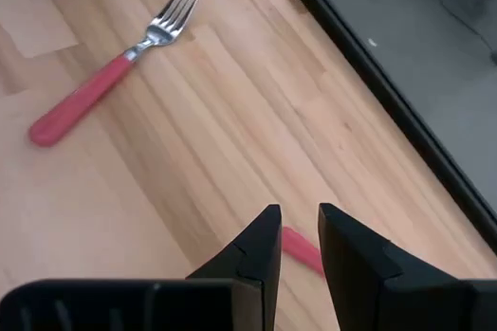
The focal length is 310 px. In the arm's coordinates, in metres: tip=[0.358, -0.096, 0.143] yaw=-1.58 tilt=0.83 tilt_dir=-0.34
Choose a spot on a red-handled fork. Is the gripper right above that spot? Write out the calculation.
Red-handled fork: pixel (53, 125)
Going straight down, the gripper lands at: (223, 259)
Error right in the picture ≈ -0.136 m
Error up in the picture ≈ 0.089 m
Picture right, in the arm's axes = (cos(yaw), sin(yaw)) = (cos(-1.58), sin(-1.58)) = (-0.009, -1.000)
Picture up, in the arm's axes = (-sin(yaw), cos(yaw)) = (1.000, -0.009)
Move = error right × picture right + error up × picture up = -0.136 × (-0.009, -1.000) + 0.089 × (1.000, -0.009) = (0.090, 0.135) m
Target = tip + move = (0.358, -0.096) + (0.090, 0.135) = (0.448, 0.039) m
Length of the move = √(0.090² + 0.135²) = 0.162 m
Lined up (within 0.02 m)? 0.162 ≥ 0.02, so no
